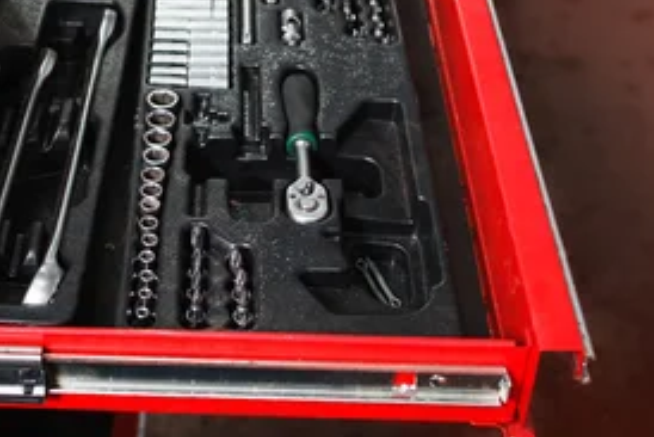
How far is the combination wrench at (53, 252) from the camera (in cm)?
103.8
